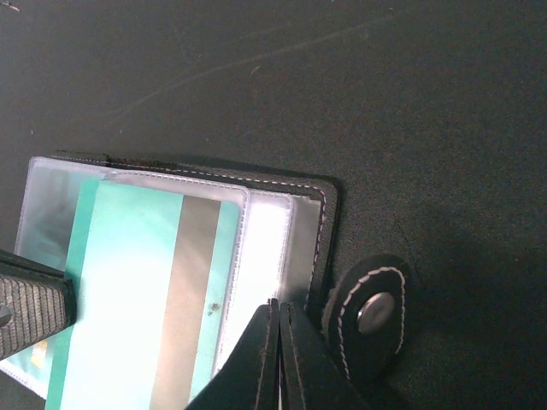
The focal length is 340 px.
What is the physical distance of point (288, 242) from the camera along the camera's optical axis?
0.312 feet

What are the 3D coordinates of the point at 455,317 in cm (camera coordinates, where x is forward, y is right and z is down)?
(8.2, 4.6, 2.8)

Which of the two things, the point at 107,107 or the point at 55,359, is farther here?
the point at 107,107

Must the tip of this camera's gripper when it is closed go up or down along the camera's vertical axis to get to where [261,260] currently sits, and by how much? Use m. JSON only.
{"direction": "up", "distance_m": 0.018}

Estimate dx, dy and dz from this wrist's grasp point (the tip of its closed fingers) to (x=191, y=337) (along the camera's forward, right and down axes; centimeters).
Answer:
(0.1, -2.5, 0.5)

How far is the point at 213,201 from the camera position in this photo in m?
0.10

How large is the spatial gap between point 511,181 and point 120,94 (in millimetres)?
159

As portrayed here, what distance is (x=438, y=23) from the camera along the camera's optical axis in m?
0.10

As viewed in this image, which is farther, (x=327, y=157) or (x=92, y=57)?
(x=92, y=57)

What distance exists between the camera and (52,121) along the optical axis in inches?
7.21

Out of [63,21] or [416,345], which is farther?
[63,21]

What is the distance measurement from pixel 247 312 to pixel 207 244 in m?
0.02

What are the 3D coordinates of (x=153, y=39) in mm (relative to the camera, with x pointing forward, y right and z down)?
(154, -54, -77)

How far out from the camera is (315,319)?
93mm

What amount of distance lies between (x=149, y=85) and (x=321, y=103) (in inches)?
3.35

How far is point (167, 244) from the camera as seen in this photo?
0.10 m

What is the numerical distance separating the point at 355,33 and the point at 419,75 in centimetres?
2.6

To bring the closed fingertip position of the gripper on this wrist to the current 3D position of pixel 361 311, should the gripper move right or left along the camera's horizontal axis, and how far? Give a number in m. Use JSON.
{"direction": "right", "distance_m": 0.019}

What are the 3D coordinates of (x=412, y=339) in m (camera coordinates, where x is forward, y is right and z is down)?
(0.086, 0.037, 0.034)

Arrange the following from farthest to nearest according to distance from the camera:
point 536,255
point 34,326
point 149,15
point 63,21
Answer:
point 63,21
point 149,15
point 34,326
point 536,255

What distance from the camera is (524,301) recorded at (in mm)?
76

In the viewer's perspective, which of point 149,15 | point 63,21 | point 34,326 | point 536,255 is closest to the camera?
point 536,255

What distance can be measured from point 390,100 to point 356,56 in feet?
0.06

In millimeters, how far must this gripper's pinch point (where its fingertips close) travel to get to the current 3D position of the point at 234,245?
25

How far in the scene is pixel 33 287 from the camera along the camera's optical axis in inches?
4.02

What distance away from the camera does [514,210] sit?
0.08 m
